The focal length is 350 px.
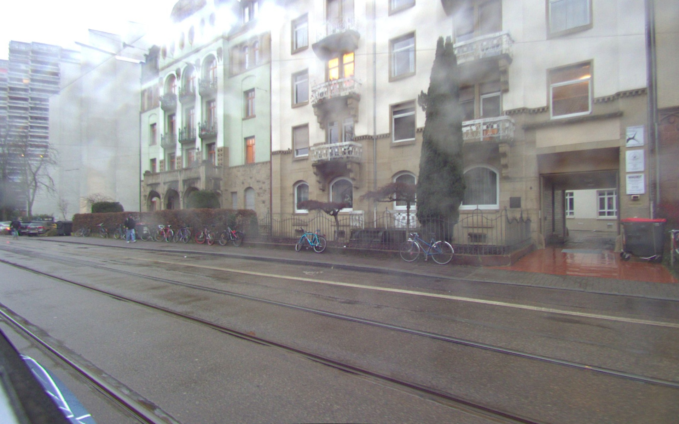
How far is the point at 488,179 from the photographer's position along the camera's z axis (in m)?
16.3

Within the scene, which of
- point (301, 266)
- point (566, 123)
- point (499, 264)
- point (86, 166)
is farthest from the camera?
point (86, 166)

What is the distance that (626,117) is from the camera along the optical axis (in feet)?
42.2

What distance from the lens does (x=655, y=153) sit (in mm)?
12558

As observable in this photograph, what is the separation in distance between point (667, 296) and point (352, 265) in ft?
25.8

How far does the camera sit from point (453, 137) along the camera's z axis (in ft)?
37.9

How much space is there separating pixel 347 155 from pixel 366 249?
25.3ft

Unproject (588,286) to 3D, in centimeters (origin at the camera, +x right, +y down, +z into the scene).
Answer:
(566, 162, 783)

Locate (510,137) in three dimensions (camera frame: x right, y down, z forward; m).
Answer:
(7.44, -3.02, 14.87)

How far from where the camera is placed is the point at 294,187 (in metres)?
23.6

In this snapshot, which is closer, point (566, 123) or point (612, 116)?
point (612, 116)

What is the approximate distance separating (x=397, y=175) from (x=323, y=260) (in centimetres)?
864

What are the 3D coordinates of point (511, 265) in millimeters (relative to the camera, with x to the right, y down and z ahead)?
(5239, 1574, 10439)

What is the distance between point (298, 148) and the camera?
23.5m

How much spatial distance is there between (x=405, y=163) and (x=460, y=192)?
7.23 metres

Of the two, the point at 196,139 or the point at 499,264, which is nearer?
the point at 499,264

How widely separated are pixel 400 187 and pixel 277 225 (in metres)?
12.4

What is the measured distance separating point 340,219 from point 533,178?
10.0 metres

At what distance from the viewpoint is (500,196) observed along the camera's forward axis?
1541 centimetres

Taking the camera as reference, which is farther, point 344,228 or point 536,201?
point 344,228

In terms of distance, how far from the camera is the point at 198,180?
2661 cm

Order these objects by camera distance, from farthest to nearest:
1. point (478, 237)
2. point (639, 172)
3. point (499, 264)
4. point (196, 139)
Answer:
point (196, 139), point (478, 237), point (639, 172), point (499, 264)

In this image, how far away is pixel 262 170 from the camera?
82.6 ft
